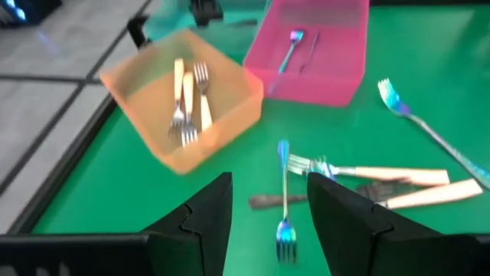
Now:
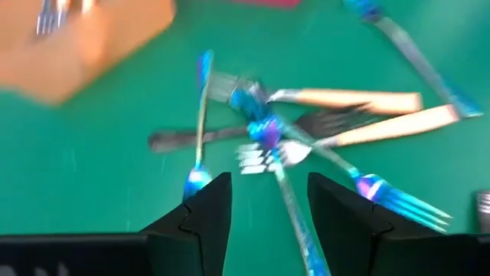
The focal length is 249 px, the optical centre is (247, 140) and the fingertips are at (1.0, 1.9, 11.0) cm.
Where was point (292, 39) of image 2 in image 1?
[345, 129]
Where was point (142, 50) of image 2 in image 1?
[240, 138]
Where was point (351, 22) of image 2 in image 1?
[388, 116]
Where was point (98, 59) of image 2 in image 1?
[212, 146]
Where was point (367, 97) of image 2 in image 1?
[408, 173]
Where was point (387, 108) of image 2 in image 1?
[425, 181]
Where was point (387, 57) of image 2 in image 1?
[420, 142]
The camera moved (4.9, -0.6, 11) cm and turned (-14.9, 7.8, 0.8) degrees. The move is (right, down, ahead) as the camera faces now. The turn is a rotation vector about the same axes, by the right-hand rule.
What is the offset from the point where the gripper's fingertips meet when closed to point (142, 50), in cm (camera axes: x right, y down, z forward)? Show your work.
In image 1: (240, 138)
Lens distortion: small
Corrected for the turn = (240, 138) rotated by (14.9, -7.8, -0.8) degrees = (204, 71)
Parallax in x = 204 − 142 = 62 px
Pixels from centre = 204 − 247 = -43 px
Depth = (focal length × move right − pixels from centre × move ahead) / parallax = (249 × 4.9 − (-43) × 11) / 62 = (1220.1 − (-473)) / 62 = 1693.1 / 62 = 27.3 cm
Right of the camera = (x − centre x) × depth / focal length = (142 − 247) × 27.3 / 249 = -11.5 cm
Down from the camera = (y − centre y) × depth / focal length = (50 − 140) × 27.3 / 249 = -9.9 cm
Offset = (right, down, depth) − fingertips = (-11.5, -9.9, 27.3) − (1.0, 1.9, 11.0) = (-12.5, -11.8, 16.3) cm
If I closed now, would that point be between the fingertips? no
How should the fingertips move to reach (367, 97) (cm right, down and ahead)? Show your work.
In image 1: (408, 173)
Lens distortion: small
Corrected for the turn = (408, 173) rotated by (14.9, -7.8, -0.8) degrees = (364, 106)
Parallax in y = 106 − 97 = 9 px, too small to triangulate
Depth by eye ≈ 23.6 cm
Right of the camera = (x − centre x) × depth / focal length = (367 − 247) × 23.6 / 249 = 11.4 cm
Down from the camera = (y − centre y) × depth / focal length = (97 − 140) × 23.6 / 249 = -4.1 cm
Offset = (right, down, depth) − fingertips = (11.4, -4.1, 23.6) − (1.0, 1.9, 11.0) = (10.4, -6.0, 12.6) cm
If I closed now, would that point be between the fingertips? no
